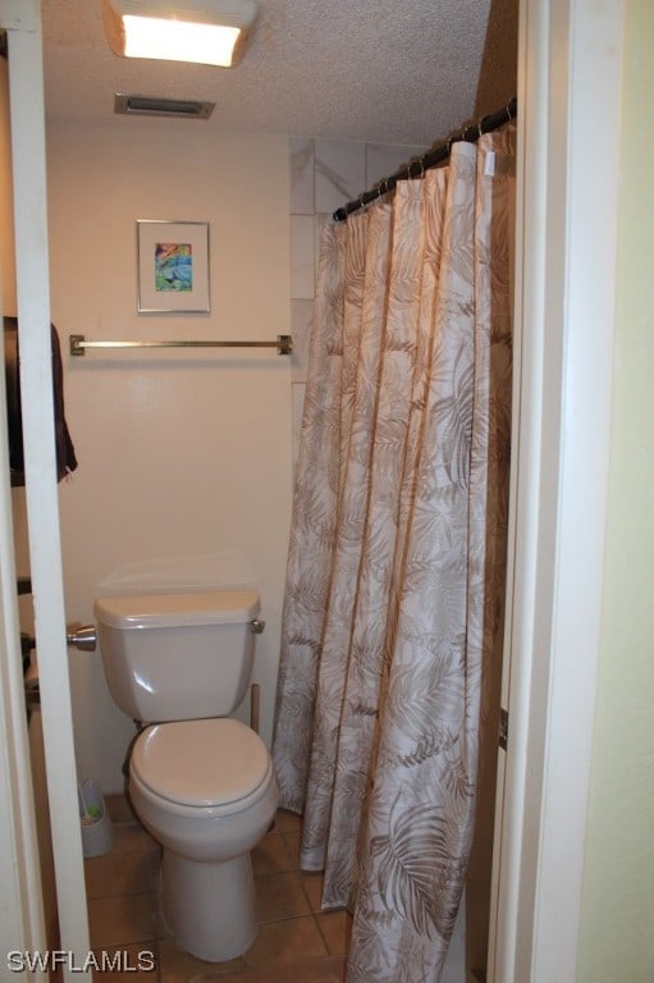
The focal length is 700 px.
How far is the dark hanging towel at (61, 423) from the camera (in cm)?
106.2
